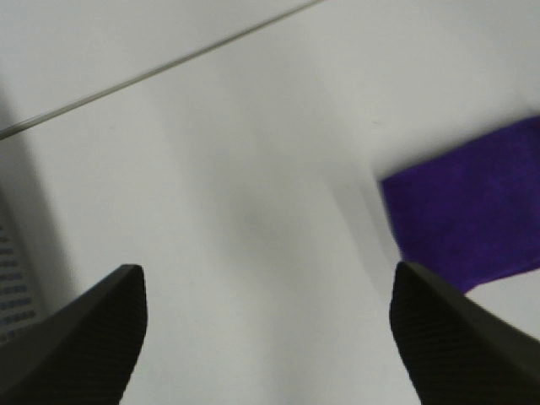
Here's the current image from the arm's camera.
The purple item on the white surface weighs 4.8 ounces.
What distance separates the point at (94, 62) from the camera in cm? -> ~39.7 cm.
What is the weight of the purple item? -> 4.8 ounces
How far is the towel located at (468, 223) from where the picture was taken in cm? -> ~36.0 cm.
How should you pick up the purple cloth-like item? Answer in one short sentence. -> Pinch a raised edge or fold gently between the fingers and lift it slowly.
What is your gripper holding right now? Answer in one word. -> Nothing
The point at (356, 188) is how far from the camera in cm? -> ~37.1 cm.
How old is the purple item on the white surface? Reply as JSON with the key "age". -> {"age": "can't tell from the photo"}
What's the camera depth reading for the point at (95, 266) in cm? -> ~36.7 cm.
